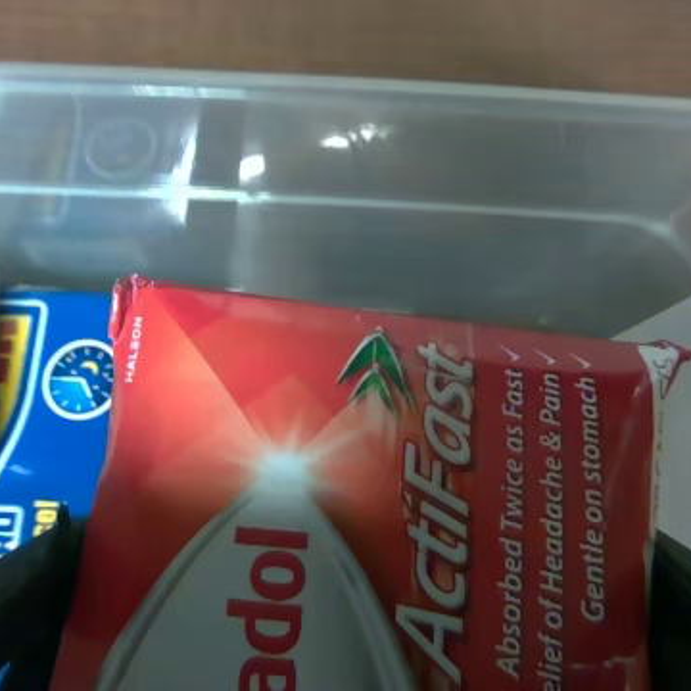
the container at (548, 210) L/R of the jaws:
Right.
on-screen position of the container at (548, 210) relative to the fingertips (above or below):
Above.
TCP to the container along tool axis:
6.2 cm.
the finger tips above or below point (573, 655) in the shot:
Above.
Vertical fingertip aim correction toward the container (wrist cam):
Up.
